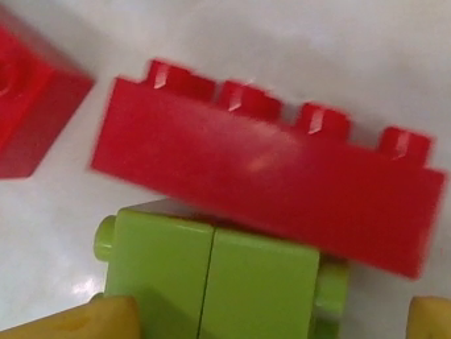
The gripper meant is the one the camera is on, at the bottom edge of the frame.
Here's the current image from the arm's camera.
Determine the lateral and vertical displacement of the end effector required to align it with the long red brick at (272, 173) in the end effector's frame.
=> Go 0.001 metres left and 0.025 metres up.
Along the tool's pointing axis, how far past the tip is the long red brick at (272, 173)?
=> 0.011 metres along the approach axis.
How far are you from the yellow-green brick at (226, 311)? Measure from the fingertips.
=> 0.009 metres away.
